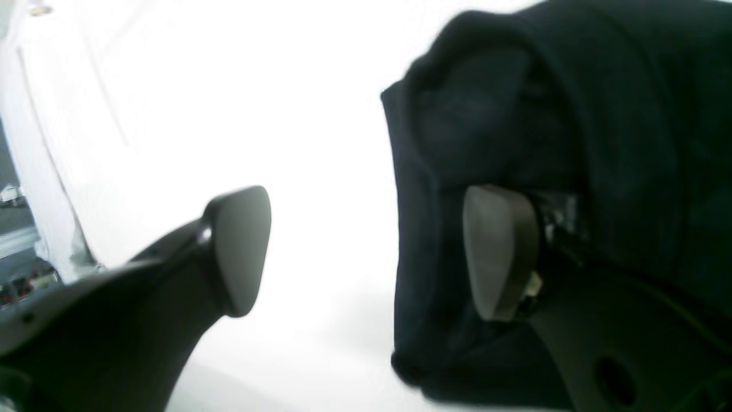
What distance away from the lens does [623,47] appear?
93mm

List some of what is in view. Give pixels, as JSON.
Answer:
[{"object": "shirt", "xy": [601, 103]}]
